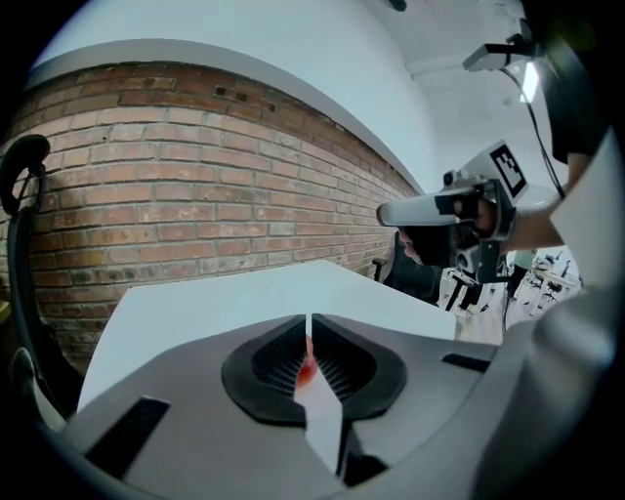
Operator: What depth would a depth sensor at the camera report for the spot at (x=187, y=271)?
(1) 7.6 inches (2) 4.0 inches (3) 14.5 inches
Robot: 3
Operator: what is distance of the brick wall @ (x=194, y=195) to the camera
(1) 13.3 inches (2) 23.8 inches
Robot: 1
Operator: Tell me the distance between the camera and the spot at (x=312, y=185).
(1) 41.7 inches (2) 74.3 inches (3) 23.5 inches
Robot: 3
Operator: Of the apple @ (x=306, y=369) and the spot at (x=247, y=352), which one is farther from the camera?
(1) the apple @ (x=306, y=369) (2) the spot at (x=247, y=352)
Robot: 1
